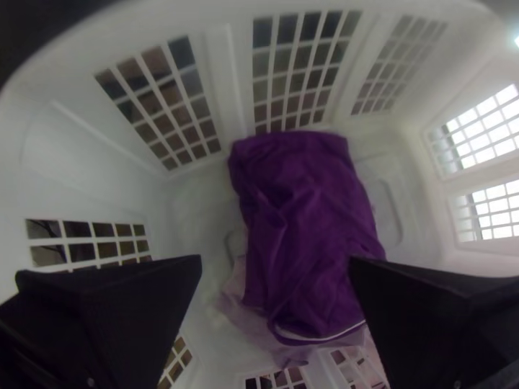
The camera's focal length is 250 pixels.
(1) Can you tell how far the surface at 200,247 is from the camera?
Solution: 306mm
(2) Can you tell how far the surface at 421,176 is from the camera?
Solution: 322mm
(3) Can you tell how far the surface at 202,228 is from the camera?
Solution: 311mm
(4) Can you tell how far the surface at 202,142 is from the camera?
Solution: 276mm
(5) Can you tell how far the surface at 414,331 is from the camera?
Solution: 56mm
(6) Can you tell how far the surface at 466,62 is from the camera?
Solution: 191mm
